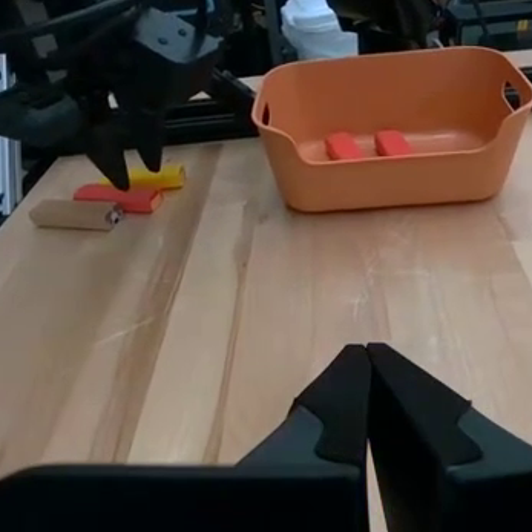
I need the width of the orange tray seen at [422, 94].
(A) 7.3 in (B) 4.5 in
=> (A) 7.3 in
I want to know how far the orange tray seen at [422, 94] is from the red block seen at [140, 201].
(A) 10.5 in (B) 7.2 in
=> (A) 10.5 in
